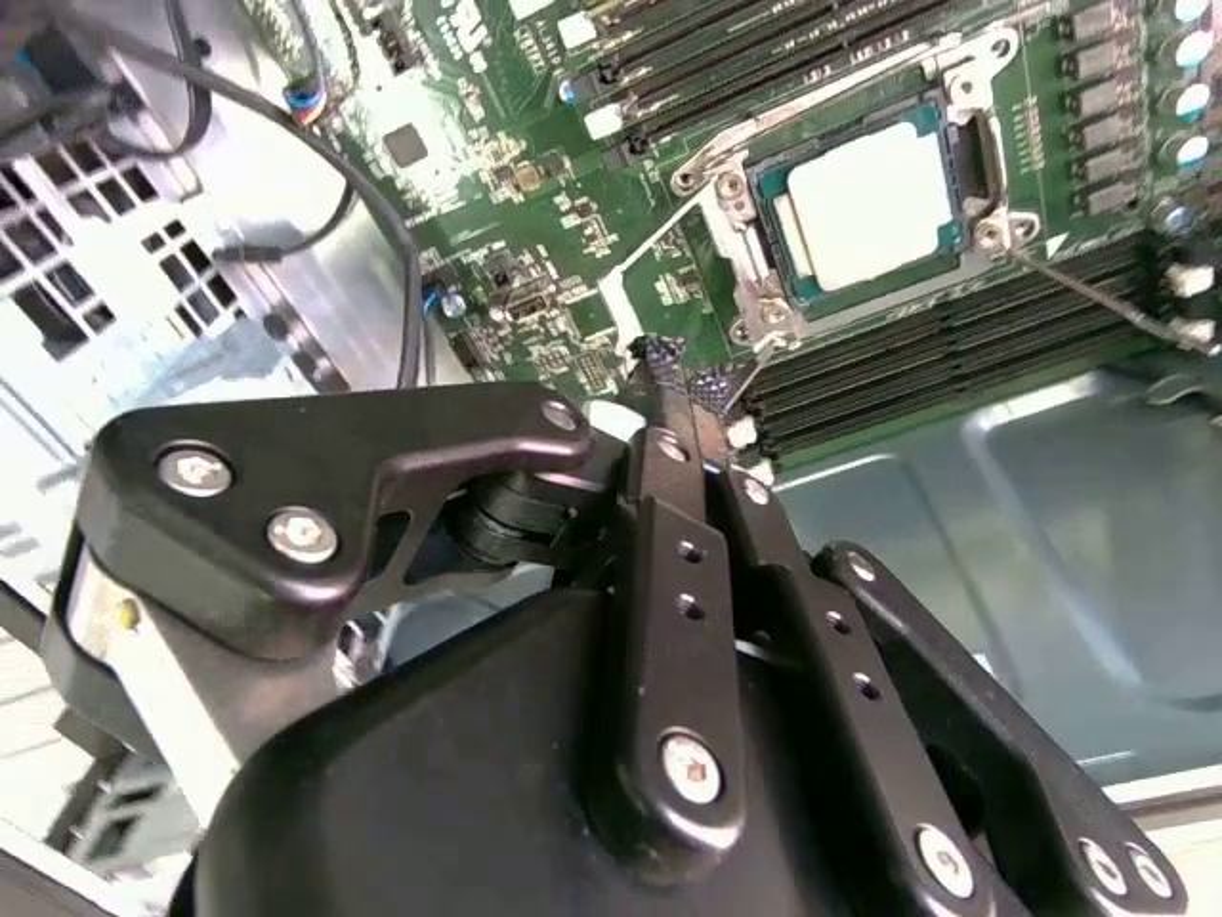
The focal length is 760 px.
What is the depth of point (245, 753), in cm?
6.3
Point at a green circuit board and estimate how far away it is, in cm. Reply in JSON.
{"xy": [524, 209], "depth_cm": 24.1}
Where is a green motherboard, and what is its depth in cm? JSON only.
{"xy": [736, 176], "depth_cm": 22.6}
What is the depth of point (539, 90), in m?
0.221
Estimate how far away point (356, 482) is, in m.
0.082
